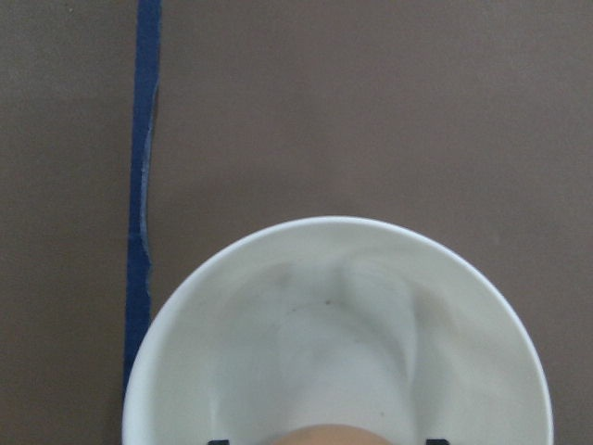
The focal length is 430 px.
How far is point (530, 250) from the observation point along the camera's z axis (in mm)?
174

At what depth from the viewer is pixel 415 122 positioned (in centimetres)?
17.7

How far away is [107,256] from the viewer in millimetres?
173

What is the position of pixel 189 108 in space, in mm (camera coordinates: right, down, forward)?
(-45, -48, 179)

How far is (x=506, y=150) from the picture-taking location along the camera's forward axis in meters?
0.18

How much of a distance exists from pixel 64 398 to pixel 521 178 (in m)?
0.20

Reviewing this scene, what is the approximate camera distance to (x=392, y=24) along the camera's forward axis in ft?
0.59

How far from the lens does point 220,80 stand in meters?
0.18

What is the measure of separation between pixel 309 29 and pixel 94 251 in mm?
127

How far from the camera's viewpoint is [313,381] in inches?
6.91

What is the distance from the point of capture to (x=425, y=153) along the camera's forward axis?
0.18 metres

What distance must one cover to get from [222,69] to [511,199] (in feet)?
0.43

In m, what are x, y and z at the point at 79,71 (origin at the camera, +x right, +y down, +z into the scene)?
(-0.091, -0.064, 0.179)

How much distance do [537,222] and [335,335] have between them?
0.09 meters

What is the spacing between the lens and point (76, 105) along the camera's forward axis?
7.00 inches

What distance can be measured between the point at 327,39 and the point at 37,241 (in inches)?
5.70

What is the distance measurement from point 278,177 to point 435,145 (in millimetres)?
65

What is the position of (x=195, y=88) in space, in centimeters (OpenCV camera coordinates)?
(-4.2, -5.7, 18.0)
